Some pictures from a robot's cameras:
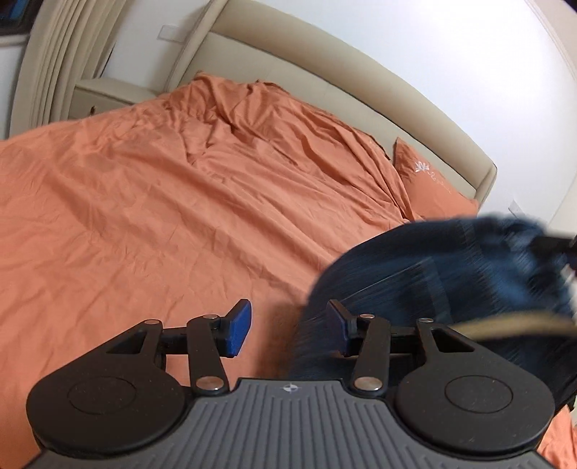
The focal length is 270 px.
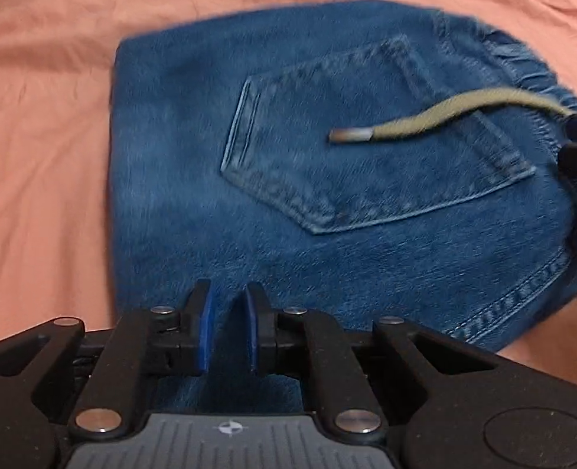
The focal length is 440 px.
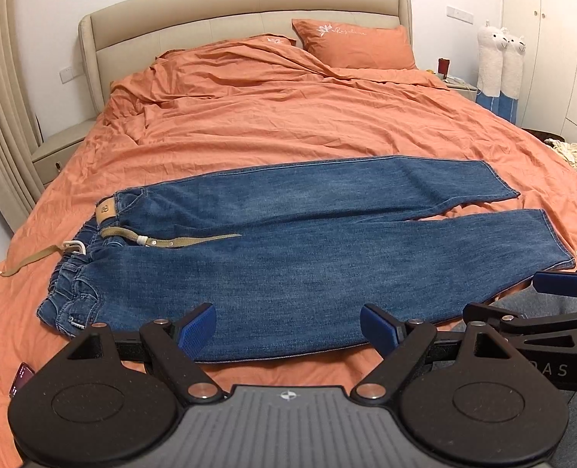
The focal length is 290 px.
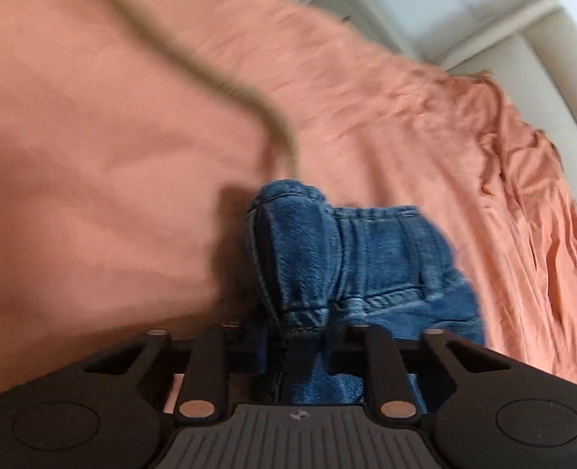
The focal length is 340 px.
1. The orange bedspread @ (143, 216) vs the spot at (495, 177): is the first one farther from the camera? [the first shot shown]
No.
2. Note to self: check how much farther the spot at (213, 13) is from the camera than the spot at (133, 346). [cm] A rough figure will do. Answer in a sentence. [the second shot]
The spot at (213, 13) is more remote from the camera than the spot at (133, 346) by 22 centimeters.
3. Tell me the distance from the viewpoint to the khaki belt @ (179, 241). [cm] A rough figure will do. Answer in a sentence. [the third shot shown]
The range from the camera to the khaki belt @ (179, 241) is 44 centimeters.
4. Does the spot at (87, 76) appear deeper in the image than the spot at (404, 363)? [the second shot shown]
Yes.
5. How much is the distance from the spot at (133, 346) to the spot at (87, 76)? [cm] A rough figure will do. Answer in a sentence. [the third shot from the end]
The actual distance between the spot at (133, 346) and the spot at (87, 76) is close to 23 centimeters.
